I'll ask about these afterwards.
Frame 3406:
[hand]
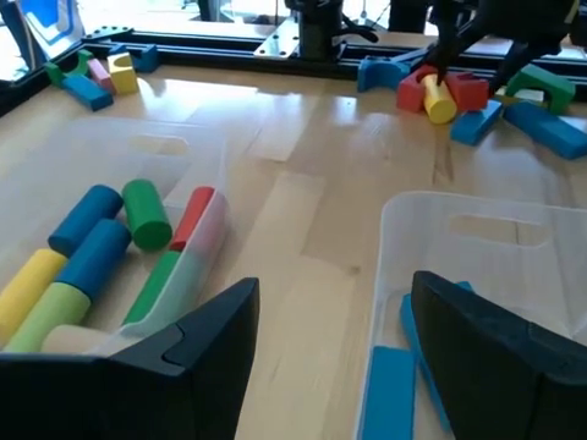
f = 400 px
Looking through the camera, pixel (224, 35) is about 622 mm away.
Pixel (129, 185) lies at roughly 333 mm from the camera.
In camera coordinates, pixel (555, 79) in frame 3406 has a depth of 428 mm.
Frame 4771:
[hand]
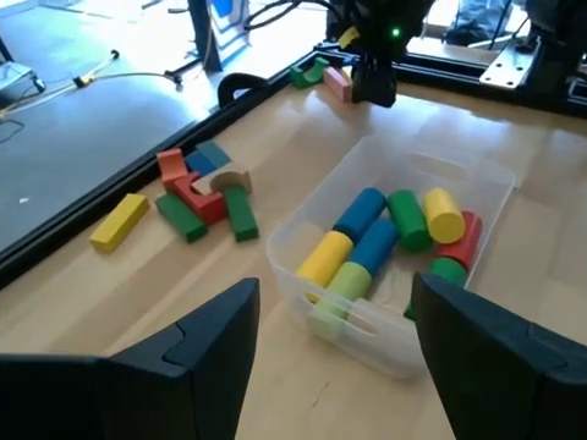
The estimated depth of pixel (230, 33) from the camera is 2918 mm.
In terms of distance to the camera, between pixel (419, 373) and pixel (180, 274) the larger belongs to pixel (180, 274).
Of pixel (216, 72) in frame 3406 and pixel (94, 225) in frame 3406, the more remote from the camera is pixel (216, 72) in frame 3406.
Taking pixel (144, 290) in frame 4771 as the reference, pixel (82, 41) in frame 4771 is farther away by 3210 mm.
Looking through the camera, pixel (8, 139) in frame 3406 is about 453 mm away.
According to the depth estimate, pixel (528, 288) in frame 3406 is 282 mm from the camera.
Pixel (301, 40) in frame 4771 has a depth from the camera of 3142 mm.
